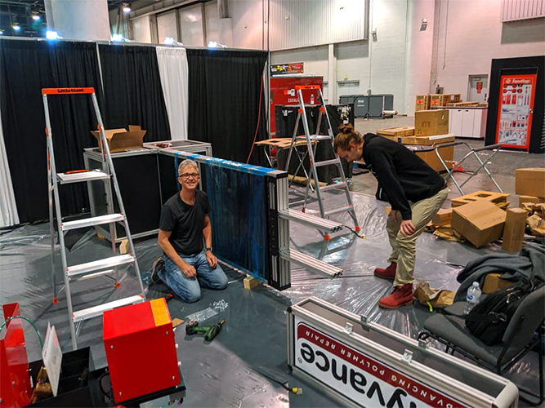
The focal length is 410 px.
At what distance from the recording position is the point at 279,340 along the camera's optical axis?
281 centimetres

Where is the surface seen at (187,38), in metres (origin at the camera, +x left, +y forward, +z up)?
(4.21, 20.20, 8.20)

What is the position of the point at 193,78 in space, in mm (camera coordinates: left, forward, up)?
(1277, 6566, 2021)

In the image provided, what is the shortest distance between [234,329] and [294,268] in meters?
1.13

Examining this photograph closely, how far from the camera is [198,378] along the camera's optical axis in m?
2.45

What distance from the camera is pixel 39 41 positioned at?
16.9 ft

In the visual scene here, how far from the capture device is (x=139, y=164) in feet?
15.2

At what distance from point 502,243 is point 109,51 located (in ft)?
18.0

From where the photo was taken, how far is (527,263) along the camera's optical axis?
234 cm

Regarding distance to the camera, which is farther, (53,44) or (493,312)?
(53,44)

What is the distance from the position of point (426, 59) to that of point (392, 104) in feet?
5.90

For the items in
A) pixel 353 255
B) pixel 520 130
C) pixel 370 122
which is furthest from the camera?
pixel 370 122

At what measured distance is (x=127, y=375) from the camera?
1.90 m

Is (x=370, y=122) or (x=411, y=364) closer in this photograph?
(x=411, y=364)

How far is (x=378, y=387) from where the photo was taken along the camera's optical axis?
1.92m

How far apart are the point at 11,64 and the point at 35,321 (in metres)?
3.52

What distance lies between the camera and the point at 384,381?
188 cm

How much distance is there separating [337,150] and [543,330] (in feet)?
5.62

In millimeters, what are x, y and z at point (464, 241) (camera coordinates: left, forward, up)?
(-2133, 4527, -413)

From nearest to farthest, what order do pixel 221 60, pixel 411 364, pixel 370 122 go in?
pixel 411 364 → pixel 221 60 → pixel 370 122

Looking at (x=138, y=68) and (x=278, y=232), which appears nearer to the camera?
(x=278, y=232)

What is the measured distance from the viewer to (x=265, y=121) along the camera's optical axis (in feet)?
25.3

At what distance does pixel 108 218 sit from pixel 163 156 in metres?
1.70
